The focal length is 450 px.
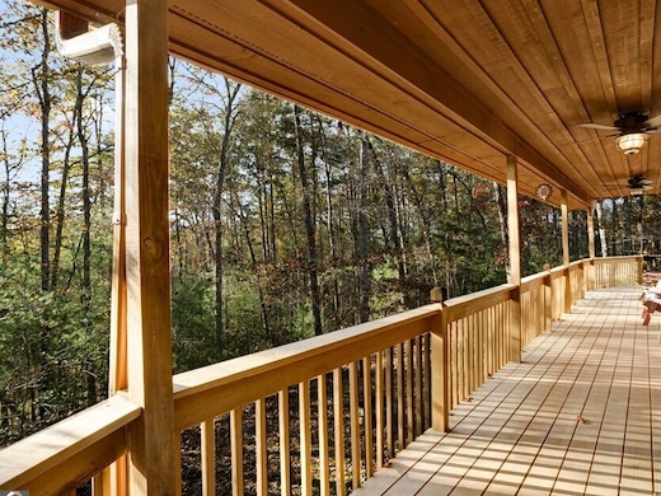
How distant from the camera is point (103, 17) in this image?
1.80 m

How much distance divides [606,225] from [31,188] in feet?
81.9

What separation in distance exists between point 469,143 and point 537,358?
2771mm

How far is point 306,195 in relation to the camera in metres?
13.6

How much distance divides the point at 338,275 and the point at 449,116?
34.2 ft

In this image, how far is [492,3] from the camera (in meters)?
2.19

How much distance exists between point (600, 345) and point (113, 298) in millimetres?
6321

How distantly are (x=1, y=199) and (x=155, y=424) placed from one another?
8.56m

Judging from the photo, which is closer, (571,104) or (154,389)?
(154,389)

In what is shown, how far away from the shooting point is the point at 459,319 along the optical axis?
12.1ft

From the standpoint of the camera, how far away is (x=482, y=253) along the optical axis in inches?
690

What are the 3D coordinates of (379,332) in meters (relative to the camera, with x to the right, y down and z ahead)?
(0.29, 0.49, 2.59)

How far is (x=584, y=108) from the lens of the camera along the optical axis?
3.97 m

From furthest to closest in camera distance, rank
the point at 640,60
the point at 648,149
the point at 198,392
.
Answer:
the point at 648,149, the point at 640,60, the point at 198,392

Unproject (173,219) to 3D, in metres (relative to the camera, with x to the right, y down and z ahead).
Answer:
(-4.07, -0.75, 11.88)

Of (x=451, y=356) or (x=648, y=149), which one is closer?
(x=451, y=356)

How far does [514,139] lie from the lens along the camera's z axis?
4.79 metres

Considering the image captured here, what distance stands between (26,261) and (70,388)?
240cm

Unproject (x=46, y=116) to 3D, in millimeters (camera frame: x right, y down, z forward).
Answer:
(-5362, -2493, 8756)

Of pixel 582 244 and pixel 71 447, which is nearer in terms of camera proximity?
pixel 71 447

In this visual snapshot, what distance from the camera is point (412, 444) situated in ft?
10.1

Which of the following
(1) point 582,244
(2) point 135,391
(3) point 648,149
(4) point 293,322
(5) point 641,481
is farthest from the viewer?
(1) point 582,244

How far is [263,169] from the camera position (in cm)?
1429
